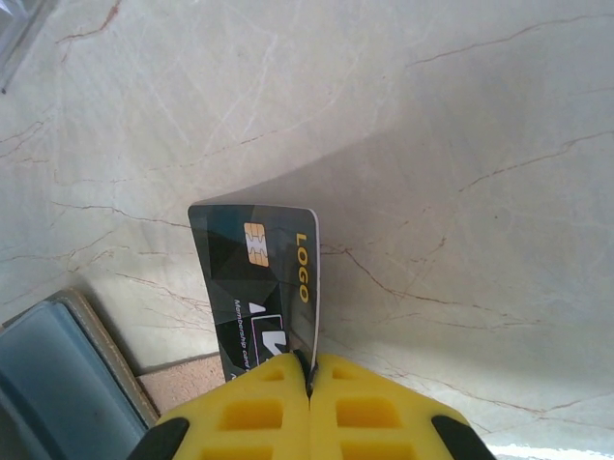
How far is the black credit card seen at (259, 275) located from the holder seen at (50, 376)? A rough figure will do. roughly 103 millimeters
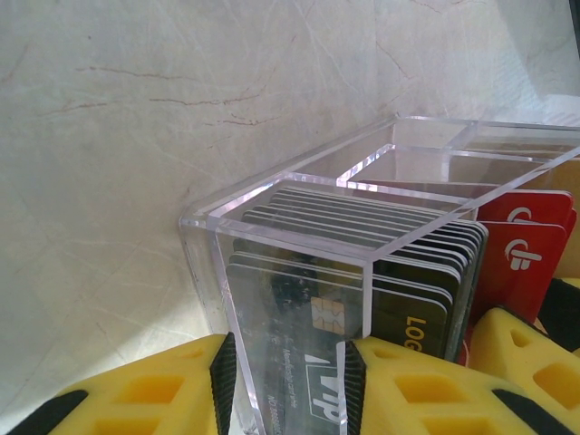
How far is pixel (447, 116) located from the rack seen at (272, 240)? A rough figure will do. roughly 131 millimeters
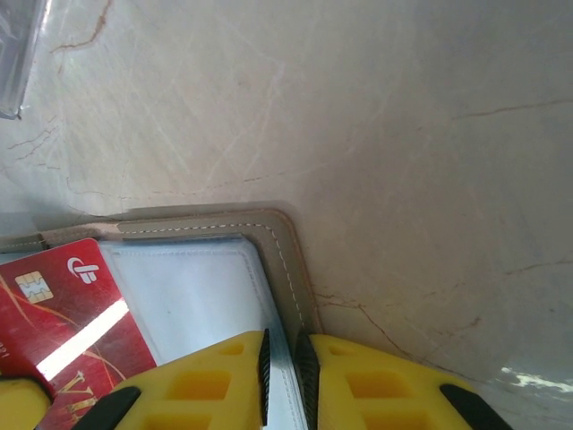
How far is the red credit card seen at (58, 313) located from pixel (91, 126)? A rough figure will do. roughly 70 millimeters
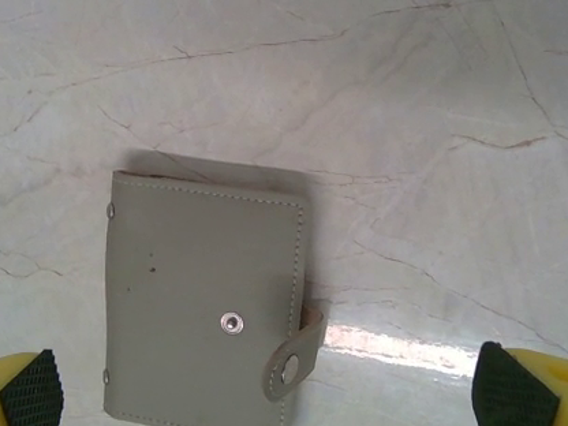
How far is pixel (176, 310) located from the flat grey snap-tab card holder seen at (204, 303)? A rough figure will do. roughly 12 millimeters
